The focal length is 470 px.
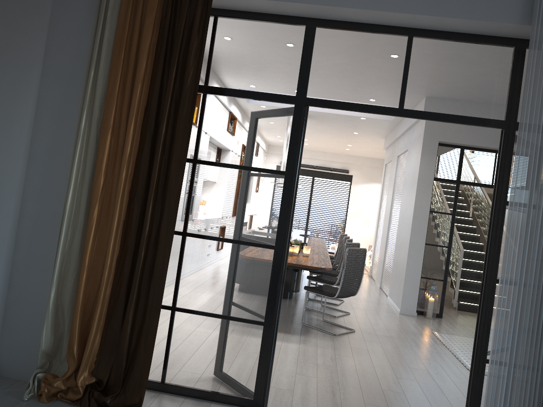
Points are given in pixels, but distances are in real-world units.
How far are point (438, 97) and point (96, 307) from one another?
2.59m

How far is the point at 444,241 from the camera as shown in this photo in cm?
733

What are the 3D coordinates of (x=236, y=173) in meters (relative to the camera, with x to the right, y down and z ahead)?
(-0.24, -0.12, 3.26)

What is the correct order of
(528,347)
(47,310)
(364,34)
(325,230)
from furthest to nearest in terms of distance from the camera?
(325,230) → (364,34) → (47,310) → (528,347)

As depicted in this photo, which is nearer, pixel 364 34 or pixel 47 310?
pixel 47 310

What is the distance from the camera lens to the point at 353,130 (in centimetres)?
1098

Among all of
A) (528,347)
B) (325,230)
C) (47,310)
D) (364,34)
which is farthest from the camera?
(325,230)

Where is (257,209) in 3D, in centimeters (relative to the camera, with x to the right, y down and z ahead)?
(-9, 13, 324)

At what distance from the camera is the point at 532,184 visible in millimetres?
2830

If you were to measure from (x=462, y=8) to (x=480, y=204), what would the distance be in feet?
27.8

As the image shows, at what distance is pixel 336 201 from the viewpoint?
1600cm

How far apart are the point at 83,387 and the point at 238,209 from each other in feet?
4.84

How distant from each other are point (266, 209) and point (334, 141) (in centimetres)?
1008

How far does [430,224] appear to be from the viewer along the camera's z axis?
736 cm

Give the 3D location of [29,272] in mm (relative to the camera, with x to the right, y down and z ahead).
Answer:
(-1621, 546, 3147)

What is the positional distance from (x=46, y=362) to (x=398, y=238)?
6.30 meters

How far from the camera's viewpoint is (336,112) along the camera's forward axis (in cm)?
937

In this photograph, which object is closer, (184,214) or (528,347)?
(528,347)

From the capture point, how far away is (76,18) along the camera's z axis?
319cm

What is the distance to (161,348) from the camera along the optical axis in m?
3.26

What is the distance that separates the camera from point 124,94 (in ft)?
10.0

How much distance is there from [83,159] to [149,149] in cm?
47

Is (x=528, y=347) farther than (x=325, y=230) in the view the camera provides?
No
